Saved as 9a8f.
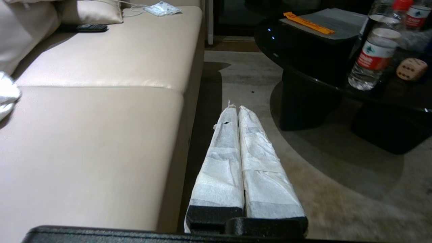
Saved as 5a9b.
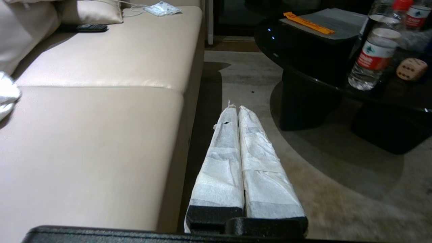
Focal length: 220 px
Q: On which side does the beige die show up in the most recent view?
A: right
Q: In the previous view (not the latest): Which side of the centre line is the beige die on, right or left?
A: right
